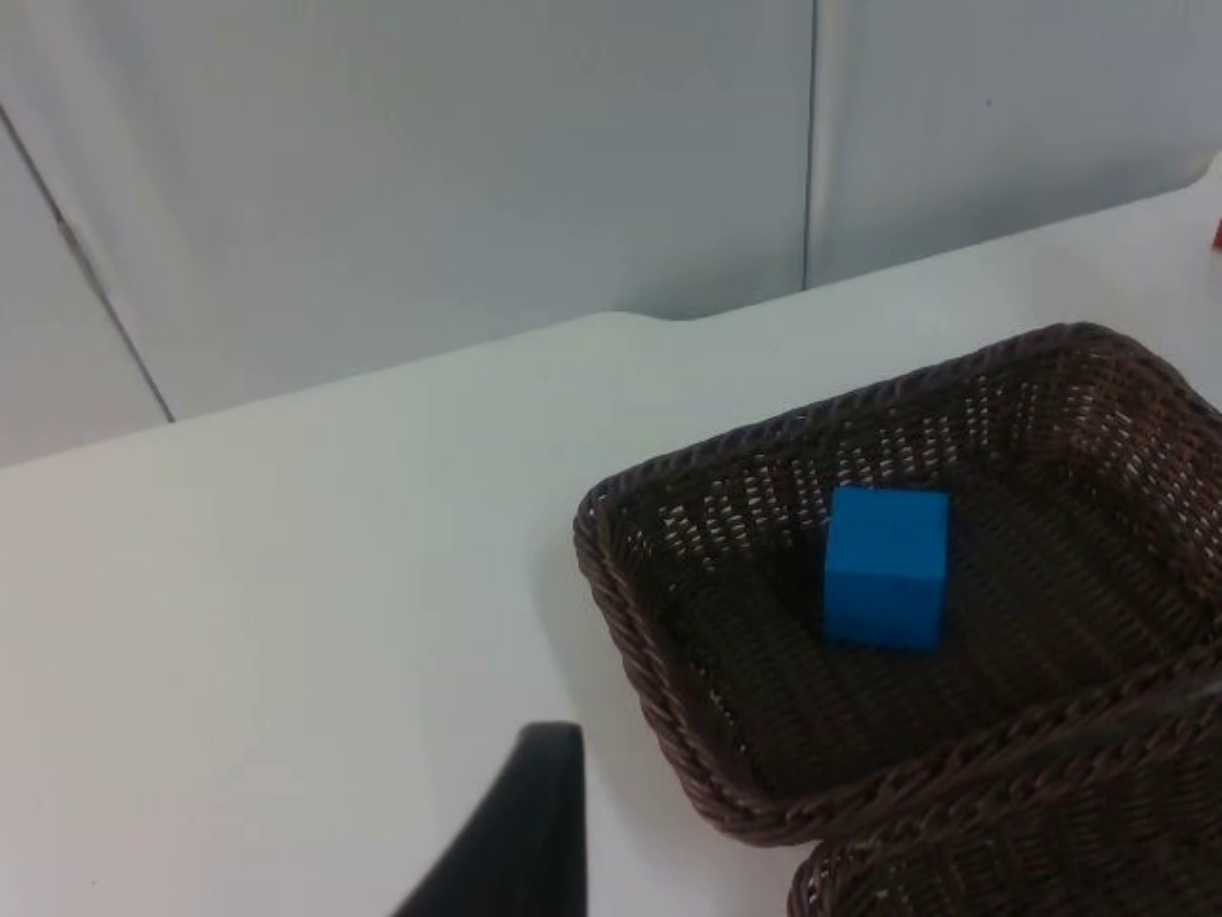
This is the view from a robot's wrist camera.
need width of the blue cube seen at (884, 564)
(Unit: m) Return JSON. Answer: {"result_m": 0.049}
